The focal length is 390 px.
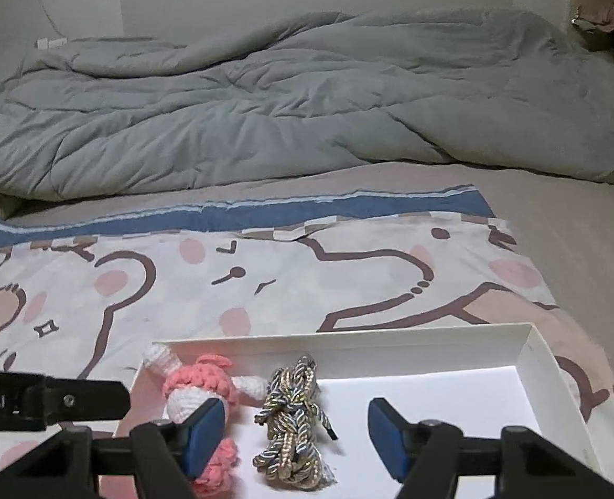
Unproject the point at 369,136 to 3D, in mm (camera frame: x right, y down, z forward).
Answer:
(107, -197, 653)

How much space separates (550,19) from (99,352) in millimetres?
1508

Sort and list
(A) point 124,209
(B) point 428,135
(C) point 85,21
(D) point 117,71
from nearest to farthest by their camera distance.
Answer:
(A) point 124,209
(B) point 428,135
(D) point 117,71
(C) point 85,21

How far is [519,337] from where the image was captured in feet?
0.934

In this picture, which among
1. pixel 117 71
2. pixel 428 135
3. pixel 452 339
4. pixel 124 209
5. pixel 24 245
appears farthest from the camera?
pixel 117 71

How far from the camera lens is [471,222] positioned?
1.530 ft

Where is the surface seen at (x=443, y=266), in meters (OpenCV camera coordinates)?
(0.152, 0.016, 0.415)

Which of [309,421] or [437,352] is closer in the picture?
[309,421]

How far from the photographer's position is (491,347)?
0.952 ft

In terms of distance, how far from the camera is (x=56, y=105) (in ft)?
2.204

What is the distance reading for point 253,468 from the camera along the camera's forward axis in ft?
0.786

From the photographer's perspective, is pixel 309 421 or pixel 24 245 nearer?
pixel 309 421

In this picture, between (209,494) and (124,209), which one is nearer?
(209,494)

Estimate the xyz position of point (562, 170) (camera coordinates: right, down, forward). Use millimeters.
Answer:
(510, -179, 654)

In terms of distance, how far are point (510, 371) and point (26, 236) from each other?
0.665 m

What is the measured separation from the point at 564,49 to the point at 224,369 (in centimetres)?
115.6

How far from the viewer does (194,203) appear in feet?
1.915

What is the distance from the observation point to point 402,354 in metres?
0.293

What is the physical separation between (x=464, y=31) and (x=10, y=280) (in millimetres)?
1067

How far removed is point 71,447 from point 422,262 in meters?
0.405

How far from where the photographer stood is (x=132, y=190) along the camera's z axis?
0.636m

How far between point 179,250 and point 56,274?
171 mm

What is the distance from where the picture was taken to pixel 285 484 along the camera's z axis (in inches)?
9.03
